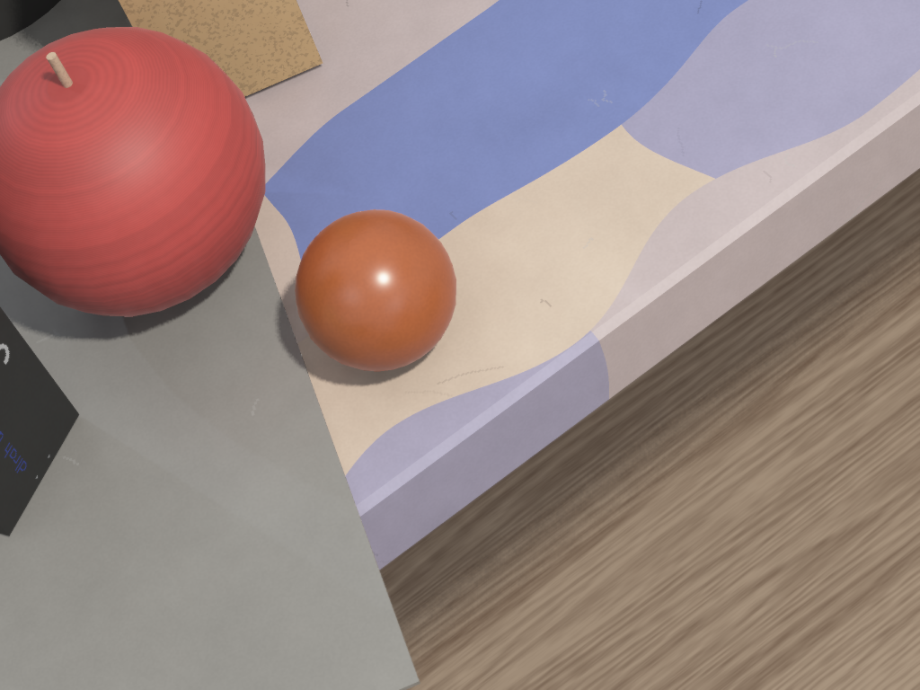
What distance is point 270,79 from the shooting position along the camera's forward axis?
0.563m

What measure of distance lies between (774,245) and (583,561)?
0.710m

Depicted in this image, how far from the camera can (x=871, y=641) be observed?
3.717ft

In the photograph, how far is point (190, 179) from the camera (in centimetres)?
48.3

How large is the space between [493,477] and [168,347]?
0.092m

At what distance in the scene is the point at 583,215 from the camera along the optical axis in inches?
20.24

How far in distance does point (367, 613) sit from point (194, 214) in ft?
0.349

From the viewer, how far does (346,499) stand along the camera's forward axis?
48.1 centimetres

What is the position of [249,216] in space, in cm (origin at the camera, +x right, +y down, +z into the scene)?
(-5.3, -3.2, 50.4)

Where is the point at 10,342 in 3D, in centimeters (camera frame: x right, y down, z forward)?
(-10.9, -0.1, 48.1)

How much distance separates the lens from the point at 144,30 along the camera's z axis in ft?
1.659

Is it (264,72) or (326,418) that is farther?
(264,72)

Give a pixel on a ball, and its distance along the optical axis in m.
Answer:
[375,290], 0.471 m

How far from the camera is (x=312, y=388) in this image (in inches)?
19.76

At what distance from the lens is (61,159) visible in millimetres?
477

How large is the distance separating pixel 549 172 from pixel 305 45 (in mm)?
84

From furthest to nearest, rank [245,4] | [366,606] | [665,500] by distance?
[665,500]
[245,4]
[366,606]

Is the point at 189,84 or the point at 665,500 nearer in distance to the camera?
the point at 189,84
